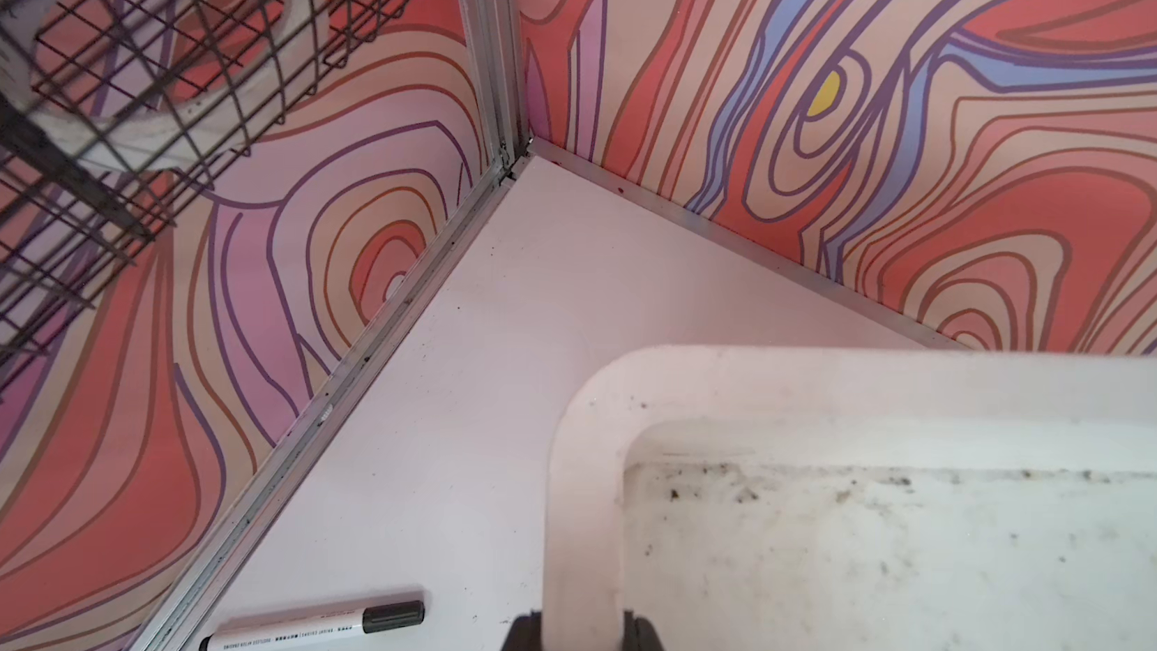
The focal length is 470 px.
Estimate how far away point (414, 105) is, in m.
0.381
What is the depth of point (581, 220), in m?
0.444
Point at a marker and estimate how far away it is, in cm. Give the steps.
Location: (344, 624)
Opposite edges: (199, 649), (424, 611)
Size in pixels = sqrt((424 - 199)**2 + (649 - 611)**2) = 228 px
Physical size ~ 14.6 cm
Depth = focal length * physical size / size in pixels = 470 * 14.6 / 228 = 30.1 cm
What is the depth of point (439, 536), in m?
0.346
